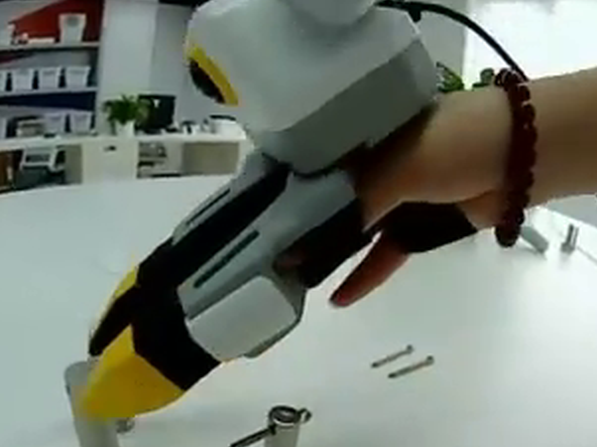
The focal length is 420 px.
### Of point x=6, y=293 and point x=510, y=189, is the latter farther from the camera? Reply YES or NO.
NO

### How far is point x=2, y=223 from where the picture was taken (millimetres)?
577

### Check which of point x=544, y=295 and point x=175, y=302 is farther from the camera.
point x=544, y=295

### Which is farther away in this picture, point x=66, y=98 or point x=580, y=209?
point x=66, y=98

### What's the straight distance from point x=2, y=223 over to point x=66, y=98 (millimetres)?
4920

